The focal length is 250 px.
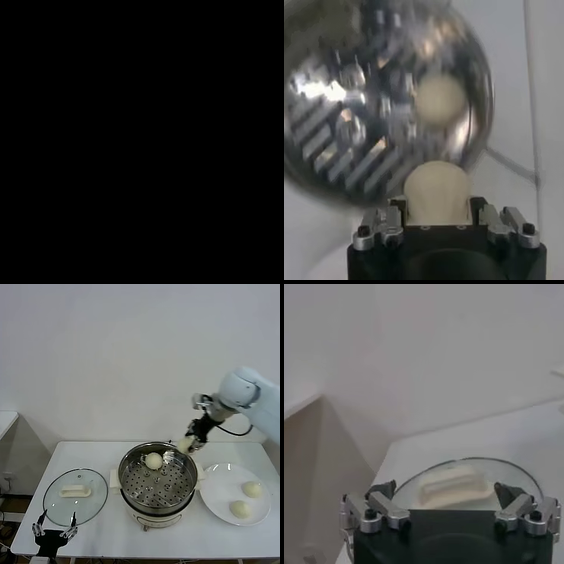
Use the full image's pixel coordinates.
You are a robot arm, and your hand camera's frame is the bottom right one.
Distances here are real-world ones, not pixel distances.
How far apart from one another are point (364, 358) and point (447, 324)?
0.246 meters

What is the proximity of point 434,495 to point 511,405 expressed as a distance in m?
0.400

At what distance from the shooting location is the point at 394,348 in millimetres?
682

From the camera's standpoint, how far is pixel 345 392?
75.3 cm

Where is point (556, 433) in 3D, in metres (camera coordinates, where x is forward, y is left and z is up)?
(0.525, -0.285, -0.021)

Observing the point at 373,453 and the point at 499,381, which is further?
the point at 373,453

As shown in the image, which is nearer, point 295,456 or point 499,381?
point 499,381

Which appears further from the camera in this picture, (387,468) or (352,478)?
(352,478)

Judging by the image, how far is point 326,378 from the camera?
0.744 meters

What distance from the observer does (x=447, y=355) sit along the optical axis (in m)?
0.669

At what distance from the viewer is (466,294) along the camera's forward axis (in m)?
0.608

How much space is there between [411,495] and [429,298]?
473mm

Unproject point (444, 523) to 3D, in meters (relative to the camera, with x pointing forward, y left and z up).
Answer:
(0.151, -0.012, -0.060)

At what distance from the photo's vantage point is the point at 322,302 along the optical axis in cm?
66.4

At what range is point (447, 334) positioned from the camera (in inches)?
25.56

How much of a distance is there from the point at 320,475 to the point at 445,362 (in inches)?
22.98

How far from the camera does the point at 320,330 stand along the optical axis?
2.277ft
